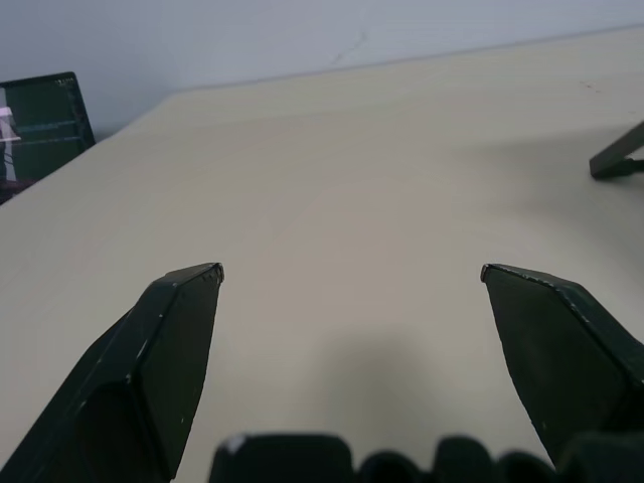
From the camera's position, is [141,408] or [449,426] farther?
[449,426]

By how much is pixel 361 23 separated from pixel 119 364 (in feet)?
2.084

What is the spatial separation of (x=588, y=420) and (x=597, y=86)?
44.3 centimetres

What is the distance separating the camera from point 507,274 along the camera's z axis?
0.092m

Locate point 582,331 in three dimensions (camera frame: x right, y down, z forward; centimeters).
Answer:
(4.4, 1.5, 6.7)

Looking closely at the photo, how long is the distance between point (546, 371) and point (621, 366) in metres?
0.017

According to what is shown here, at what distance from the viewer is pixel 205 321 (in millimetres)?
89

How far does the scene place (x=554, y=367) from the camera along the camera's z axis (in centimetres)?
7.3

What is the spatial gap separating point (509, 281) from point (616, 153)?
0.205 meters

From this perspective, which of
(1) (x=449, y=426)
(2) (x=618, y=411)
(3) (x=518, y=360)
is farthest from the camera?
(1) (x=449, y=426)

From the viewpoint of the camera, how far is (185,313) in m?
0.076

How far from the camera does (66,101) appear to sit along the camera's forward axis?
571 mm

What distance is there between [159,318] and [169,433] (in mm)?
20

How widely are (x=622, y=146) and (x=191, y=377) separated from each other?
265 mm

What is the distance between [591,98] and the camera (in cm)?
37.1

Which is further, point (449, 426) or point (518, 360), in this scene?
point (449, 426)

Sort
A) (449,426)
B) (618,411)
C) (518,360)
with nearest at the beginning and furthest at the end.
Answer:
(618,411) → (518,360) → (449,426)

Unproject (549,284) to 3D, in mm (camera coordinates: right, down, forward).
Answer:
(44, 8, 76)

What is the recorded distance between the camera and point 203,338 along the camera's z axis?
0.088m

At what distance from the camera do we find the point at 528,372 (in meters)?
0.082

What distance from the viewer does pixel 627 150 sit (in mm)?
227

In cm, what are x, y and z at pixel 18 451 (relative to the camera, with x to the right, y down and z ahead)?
(-4.0, 2.8, 5.2)
